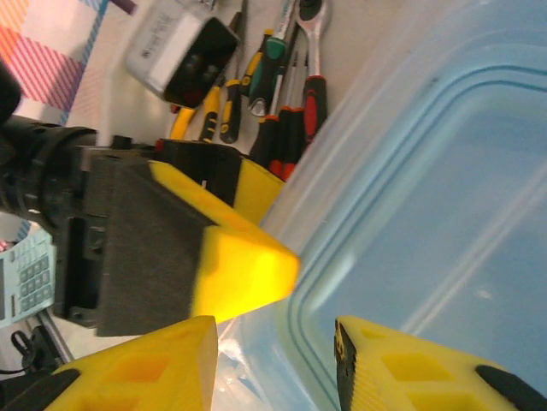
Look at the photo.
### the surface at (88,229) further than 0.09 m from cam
yep

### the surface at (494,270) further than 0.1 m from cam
yep

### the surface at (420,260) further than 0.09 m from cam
yep

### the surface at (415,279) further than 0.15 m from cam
yep

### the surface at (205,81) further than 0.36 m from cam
nope

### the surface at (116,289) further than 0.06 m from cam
yep

